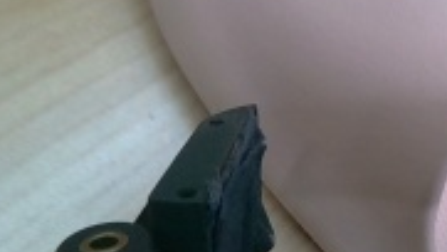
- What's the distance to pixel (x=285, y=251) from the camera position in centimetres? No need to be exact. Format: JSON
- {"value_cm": 16}
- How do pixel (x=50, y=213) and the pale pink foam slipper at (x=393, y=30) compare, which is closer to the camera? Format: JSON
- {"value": "pale pink foam slipper at (x=393, y=30)"}
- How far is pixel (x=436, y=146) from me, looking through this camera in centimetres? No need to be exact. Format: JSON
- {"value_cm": 11}
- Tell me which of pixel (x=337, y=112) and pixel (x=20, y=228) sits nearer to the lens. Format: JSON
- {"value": "pixel (x=337, y=112)"}
